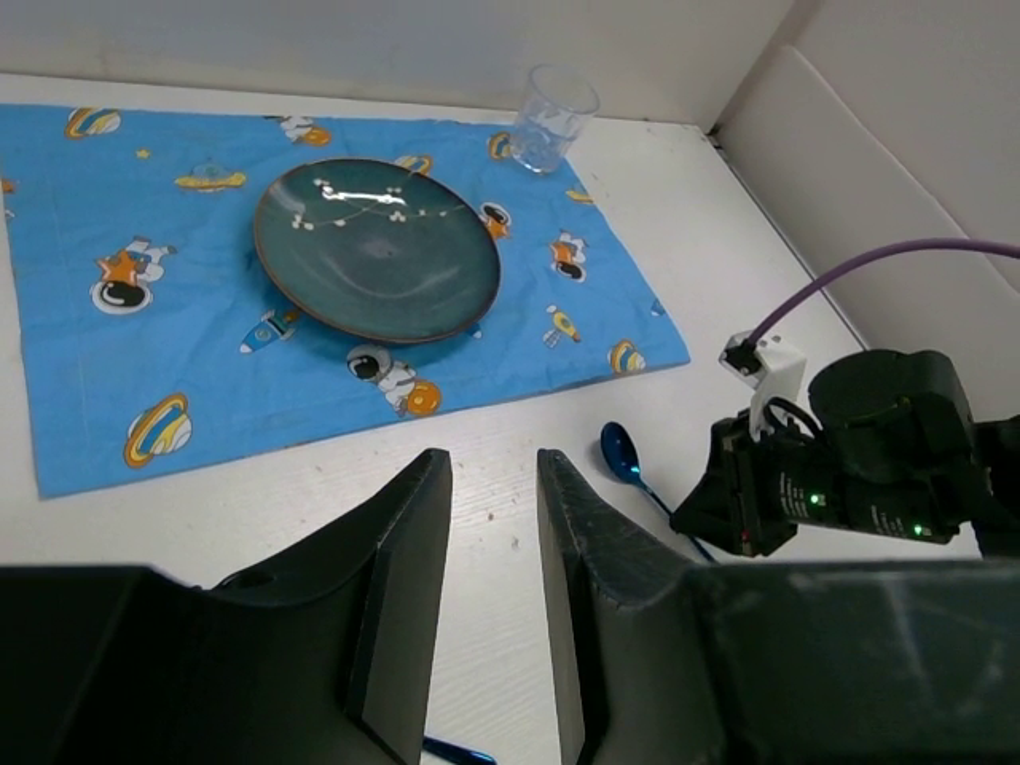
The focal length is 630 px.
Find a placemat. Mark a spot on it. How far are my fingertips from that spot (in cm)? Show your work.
Where the fingertips would meet: at (489, 459), depth ~ 14.9 cm
Placemat: at (171, 362), depth ~ 44.0 cm
Ahead = object depth - fingertip depth = 44.0 - 14.9 = 29.1 cm
Right of the fingertips ~ -23.8 cm
Down from the fingertips ~ -3.7 cm
Total distance = sqrt(ahead**2 + right**2 + down**2) = sqrt(29.1**2 + (-23.8)**2 + (-3.7)**2) = 37.8 cm
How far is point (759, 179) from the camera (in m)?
0.931
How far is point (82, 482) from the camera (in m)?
0.379
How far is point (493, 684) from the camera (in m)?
0.408
